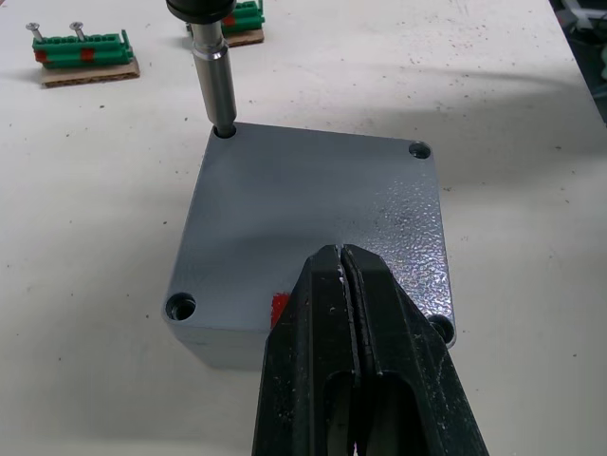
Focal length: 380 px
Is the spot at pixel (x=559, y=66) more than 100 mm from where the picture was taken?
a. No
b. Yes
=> b
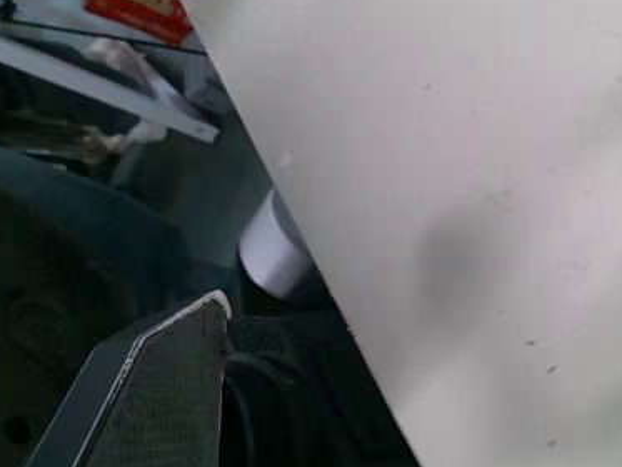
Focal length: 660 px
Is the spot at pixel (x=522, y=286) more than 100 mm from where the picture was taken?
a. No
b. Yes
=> b
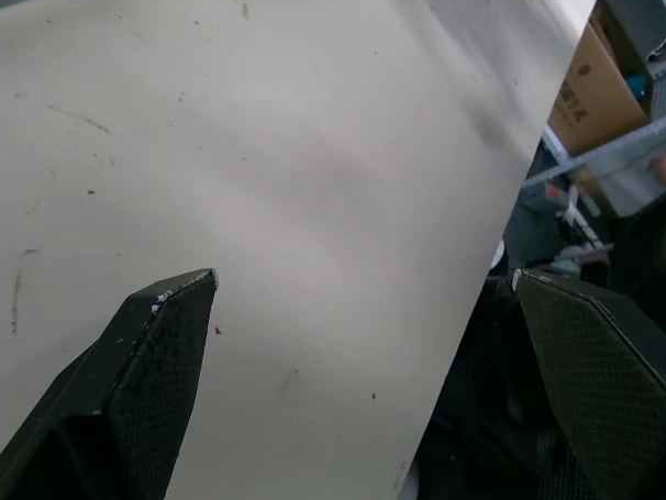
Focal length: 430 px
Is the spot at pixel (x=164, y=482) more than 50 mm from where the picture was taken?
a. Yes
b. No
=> a
